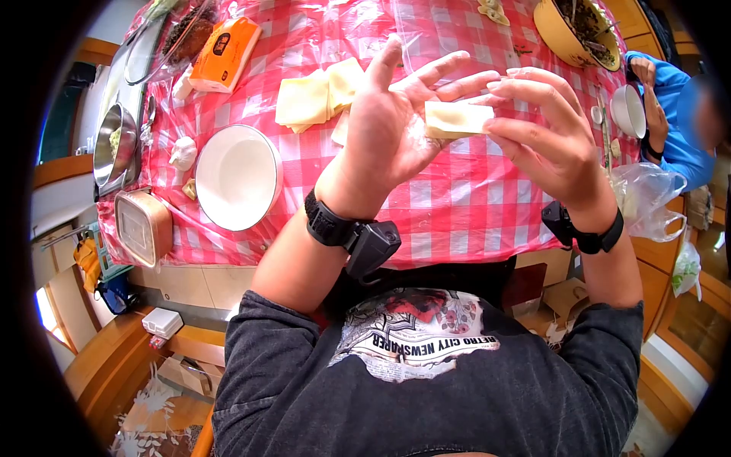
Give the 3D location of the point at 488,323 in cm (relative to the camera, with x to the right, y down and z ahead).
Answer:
(15.1, 14.6, 31.1)

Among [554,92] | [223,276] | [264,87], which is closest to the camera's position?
[554,92]

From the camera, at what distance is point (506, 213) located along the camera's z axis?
339 mm

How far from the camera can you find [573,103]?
0.401 ft

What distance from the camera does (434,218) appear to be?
1.081 ft

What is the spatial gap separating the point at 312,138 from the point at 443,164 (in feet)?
0.604

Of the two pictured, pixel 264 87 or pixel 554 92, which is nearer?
pixel 554 92

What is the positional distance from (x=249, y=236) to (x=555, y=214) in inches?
16.95

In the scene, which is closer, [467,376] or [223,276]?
[467,376]

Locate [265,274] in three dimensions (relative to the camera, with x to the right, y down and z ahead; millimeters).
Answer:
(-156, 60, 263)

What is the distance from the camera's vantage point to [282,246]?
0.813 feet

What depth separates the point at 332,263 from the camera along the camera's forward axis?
0.837 feet

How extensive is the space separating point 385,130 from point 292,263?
0.172 metres

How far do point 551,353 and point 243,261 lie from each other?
0.460 meters

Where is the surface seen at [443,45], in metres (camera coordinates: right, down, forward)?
(0.079, -0.262, 0.256)

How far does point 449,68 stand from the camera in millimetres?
188

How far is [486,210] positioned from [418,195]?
4.31 inches

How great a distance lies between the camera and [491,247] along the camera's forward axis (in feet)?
1.151

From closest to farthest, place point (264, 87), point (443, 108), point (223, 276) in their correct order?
point (443, 108) < point (264, 87) < point (223, 276)

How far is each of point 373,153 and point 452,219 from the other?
188 mm

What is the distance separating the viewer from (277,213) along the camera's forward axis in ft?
1.014

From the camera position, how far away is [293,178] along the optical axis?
0.295 meters
